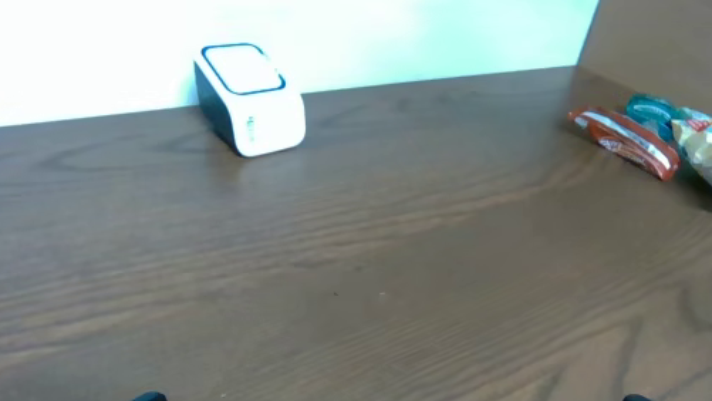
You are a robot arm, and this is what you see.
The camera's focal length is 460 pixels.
what length is the packet at (614, 130)
157 millimetres
